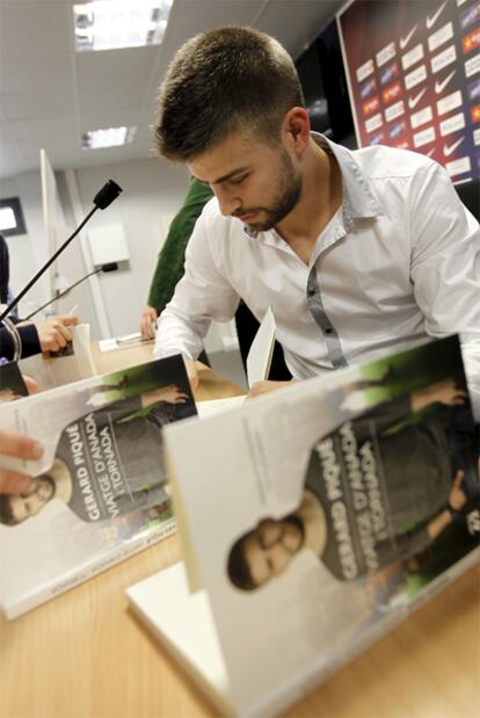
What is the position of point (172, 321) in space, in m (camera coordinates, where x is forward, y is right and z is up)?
(1.34, -0.18, 0.10)

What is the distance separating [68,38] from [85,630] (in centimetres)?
345

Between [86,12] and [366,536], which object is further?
[86,12]

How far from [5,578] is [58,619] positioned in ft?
0.21

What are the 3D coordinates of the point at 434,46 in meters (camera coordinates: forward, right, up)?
(2.64, 1.02, 1.64)

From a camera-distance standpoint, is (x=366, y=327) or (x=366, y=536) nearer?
(x=366, y=536)

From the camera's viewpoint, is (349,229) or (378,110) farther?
(378,110)

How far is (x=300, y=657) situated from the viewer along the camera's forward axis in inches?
13.0

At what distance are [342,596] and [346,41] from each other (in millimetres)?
3774

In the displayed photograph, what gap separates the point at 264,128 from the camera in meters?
0.89

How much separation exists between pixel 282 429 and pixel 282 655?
5.7 inches

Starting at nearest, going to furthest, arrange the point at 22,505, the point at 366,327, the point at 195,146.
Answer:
1. the point at 22,505
2. the point at 195,146
3. the point at 366,327

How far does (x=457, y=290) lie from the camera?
0.88 meters

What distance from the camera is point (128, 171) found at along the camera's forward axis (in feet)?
20.8

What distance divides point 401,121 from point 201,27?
4.65 ft

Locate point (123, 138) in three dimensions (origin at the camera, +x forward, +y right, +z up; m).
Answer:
(5.35, -1.24, 2.35)

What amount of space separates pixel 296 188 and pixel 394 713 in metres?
0.87

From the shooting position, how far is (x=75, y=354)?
3.72ft

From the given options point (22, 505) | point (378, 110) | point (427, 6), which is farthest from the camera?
point (378, 110)

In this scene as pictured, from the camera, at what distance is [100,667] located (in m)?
0.41

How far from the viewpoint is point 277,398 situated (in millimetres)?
330

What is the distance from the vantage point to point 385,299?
3.37 ft

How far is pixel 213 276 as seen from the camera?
132 centimetres
